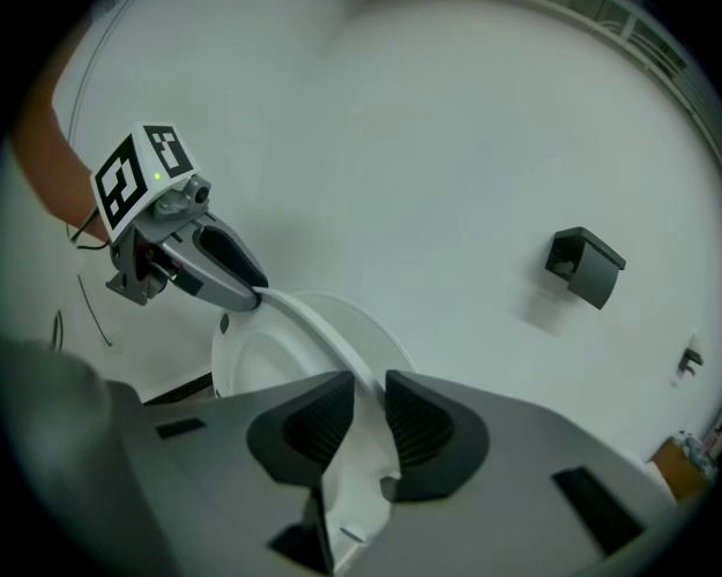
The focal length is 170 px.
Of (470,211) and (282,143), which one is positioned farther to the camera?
(282,143)

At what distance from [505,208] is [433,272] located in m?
0.249

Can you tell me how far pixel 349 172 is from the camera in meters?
0.476

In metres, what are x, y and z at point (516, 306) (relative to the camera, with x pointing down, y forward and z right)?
(0.046, 0.352, 0.396)

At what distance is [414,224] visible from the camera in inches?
16.91

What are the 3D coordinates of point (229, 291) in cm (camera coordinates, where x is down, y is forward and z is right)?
(0.3, 13.2, -11.5)

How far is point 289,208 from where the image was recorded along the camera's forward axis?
587 mm

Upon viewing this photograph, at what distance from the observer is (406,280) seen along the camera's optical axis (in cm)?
46.1

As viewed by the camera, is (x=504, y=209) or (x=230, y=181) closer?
(x=504, y=209)

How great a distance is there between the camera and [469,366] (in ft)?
1.381

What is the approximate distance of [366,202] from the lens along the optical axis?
18.51 inches

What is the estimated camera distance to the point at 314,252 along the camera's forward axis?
1.858 feet

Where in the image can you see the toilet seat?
(304, 321)

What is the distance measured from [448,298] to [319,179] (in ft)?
1.792

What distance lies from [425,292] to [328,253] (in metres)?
0.318

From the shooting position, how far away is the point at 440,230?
0.405m

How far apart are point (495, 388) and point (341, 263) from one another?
0.604m

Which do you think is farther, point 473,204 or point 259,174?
point 259,174
